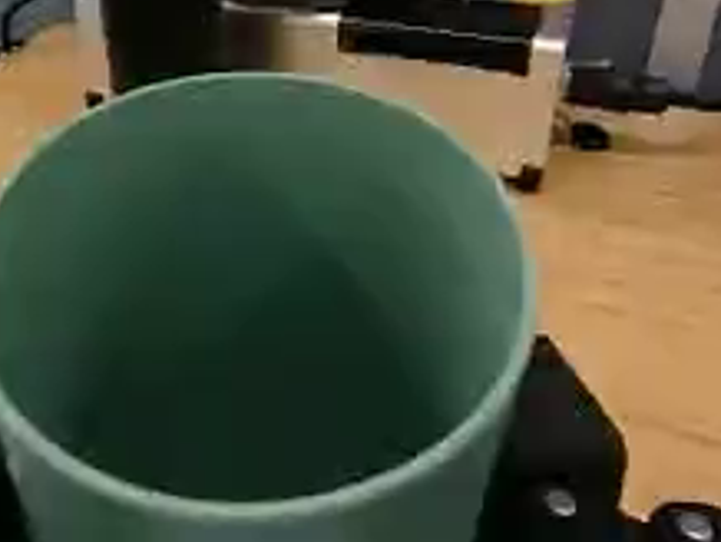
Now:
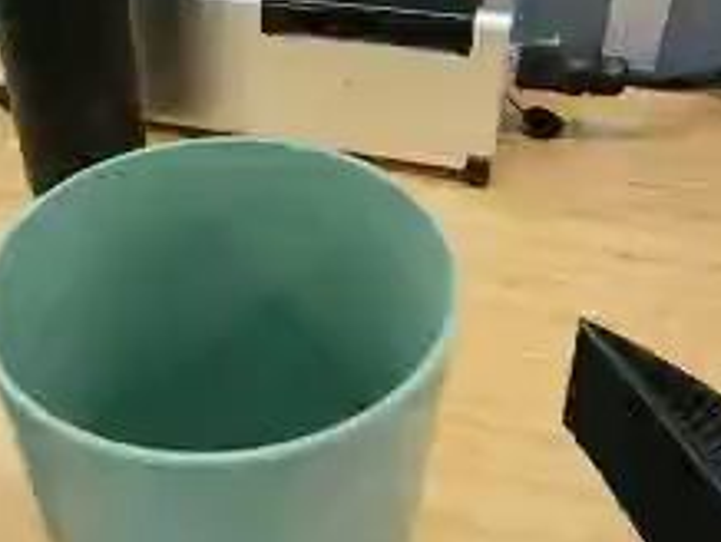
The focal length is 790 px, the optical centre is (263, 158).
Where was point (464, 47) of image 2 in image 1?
[521, 68]
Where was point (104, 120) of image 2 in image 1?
hidden
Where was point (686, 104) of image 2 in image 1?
out of view
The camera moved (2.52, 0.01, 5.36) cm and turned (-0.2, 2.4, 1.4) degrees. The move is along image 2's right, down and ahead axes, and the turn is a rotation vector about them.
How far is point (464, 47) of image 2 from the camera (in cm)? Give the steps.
Same point in image 1: (521, 68)
Lens distortion: small
With the camera's turn undone = (521, 68) rotated by (0.2, -2.4, -1.4) degrees = (483, 61)
Disparity in x = 483 - 464 = 19 px
Pixels from centre = 483 - 263 = 220 px
Depth = (focal length × move right - pixels from centre × move ahead) / disparity = (790 × 2.52 - 220 × 5.36) / 19 = (1990.8 - 1179.2) / 19 = 811.6 / 19 = 42.7 cm
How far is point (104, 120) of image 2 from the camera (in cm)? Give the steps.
Same point in image 1: hidden, so can't triangulate
Depth ≈ 42.0 cm
